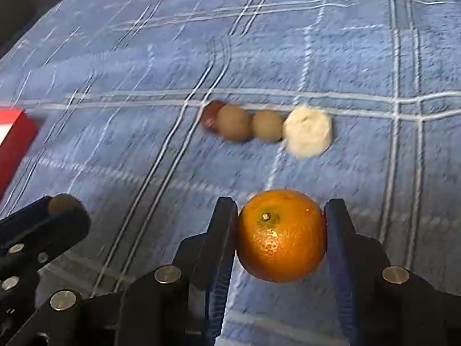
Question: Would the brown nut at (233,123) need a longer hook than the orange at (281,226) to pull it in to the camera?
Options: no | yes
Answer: yes

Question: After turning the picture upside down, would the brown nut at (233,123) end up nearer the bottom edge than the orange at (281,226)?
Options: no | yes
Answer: yes

